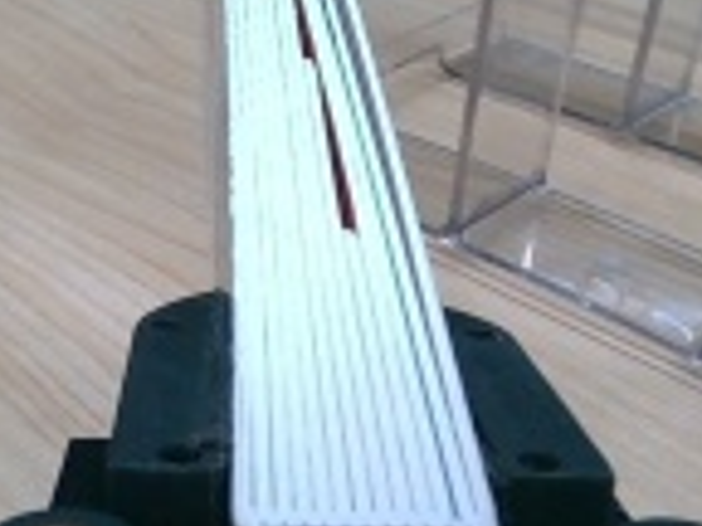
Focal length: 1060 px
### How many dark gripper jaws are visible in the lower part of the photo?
Two dark gripper jaws are visible.

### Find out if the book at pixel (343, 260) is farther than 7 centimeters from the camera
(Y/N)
Y.

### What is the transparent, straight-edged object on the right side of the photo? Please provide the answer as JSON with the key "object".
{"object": "clear plastic rack"}

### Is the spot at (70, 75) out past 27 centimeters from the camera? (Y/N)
Y.

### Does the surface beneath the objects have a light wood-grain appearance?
Yes, the surface has a light wood-grain appearance.

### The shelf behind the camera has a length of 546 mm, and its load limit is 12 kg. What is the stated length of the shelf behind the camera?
The stated length of the shelf is 546 mm.

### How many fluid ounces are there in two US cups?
There are 16 US fluid ounces in two US cups.

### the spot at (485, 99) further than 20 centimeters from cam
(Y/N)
Y.

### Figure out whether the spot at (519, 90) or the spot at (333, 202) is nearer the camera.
The spot at (333, 202).

